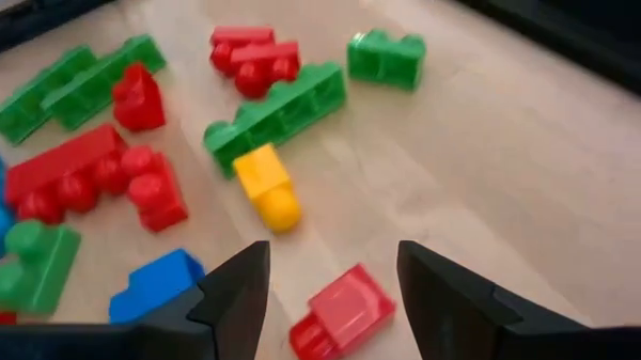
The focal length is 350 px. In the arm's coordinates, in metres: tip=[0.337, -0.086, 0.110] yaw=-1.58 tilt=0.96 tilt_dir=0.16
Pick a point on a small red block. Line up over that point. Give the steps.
Small red block: at (342, 313)
Where the gripper would land: (359, 317)
Gap right in the picture ≈ -0.009 m
Gap up in the picture ≈ 0.002 m
Picture right, in the arm's axes = (cos(yaw), sin(yaw)) = (cos(-1.58), sin(-1.58)) = (-0.009, -1.000)
Picture up, in the arm's axes = (-sin(yaw), cos(yaw)) = (1.000, -0.009)
Move = gap right × picture right + gap up × picture up = -0.009 × (-0.009, -1.000) + 0.002 × (1.000, -0.009) = (0.002, 0.009) m
New position = tip + move = (0.337, -0.086) + (0.002, 0.009) = (0.339, -0.077) m
Length of the move = √(0.002² + 0.009²) = 0.009 m
Lined up before moving (within 0.02 m)? 0.009 < 0.02, so yes
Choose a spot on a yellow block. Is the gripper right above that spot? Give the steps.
Yellow block: at (268, 186)
Where the gripper would land: (359, 317)
Gap right in the picture ≈ -0.053 m
Gap up in the picture ≈ 0.088 m
Picture right, in the arm's axes = (cos(yaw), sin(yaw)) = (cos(-1.58), sin(-1.58)) = (-0.009, -1.000)
Picture up, in the arm's axes = (-sin(yaw), cos(yaw)) = (1.000, -0.009)
Move = gap right × picture right + gap up × picture up = -0.053 × (-0.009, -1.000) + 0.088 × (1.000, -0.009) = (0.088, 0.052) m
New position = tip + move = (0.337, -0.086) + (0.088, 0.052) = (0.425, -0.034) m
Length of the move = √(0.088² + 0.052²) = 0.102 m
Lined up (within 0.02 m)? 0.102 ≥ 0.02, so no
